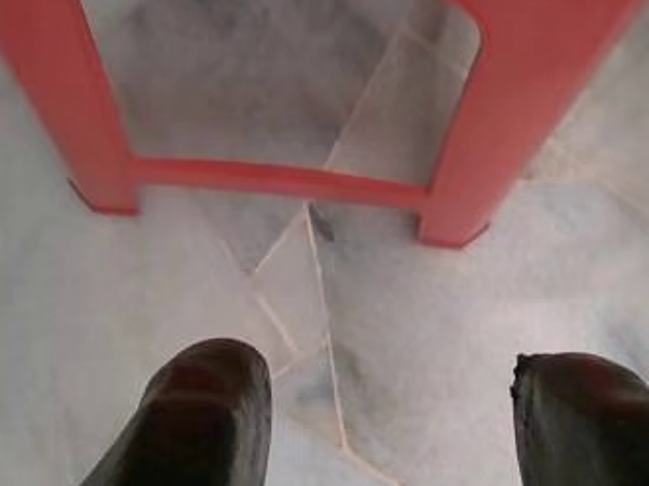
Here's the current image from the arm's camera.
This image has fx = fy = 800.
**Question:** is the spot at (x=134, y=162) more distant from the lens than the spot at (x=518, y=282)
(yes/no)
**Answer:** No.

**Question:** The spot at (x=366, y=425) is how far from the camera in centimetres?
**Answer:** Approximately 64.3 centimetres.

**Question:** What depth does the camera see the spot at (x=630, y=284) at in centimetres?
**Answer:** Approximately 67.3 centimetres.

**Question:** What's the length of the vector from the spot at (x=630, y=284) to the spot at (x=366, y=425) in centimetres?
**Answer:** Approximately 25.4 centimetres.

**Question:** camera distance: the spot at (x=608, y=368) less than the spot at (x=469, y=376)? (yes/no)
**Answer:** Yes.

**Question:** In this picture, how far from the camera is the spot at (x=44, y=315) in centimetres?
**Answer:** Approximately 64.5 centimetres.

